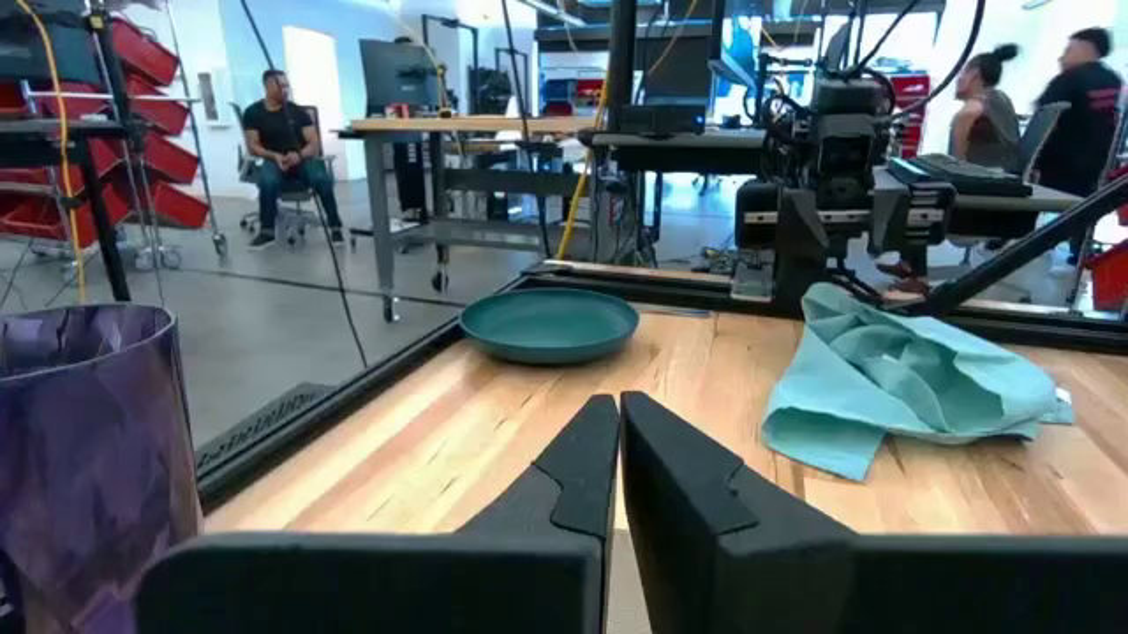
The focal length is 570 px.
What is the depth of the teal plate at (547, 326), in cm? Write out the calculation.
Actual size: about 19.4 cm
Edges: (462, 326), (637, 326)
Size in the image = 637 - 462 = 175 px
Depth = focal length * actual size / size in the image = 570 * 19.4 / 175 = 63.2 cm
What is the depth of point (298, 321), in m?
3.00
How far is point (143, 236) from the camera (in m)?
3.77
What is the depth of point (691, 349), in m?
0.63
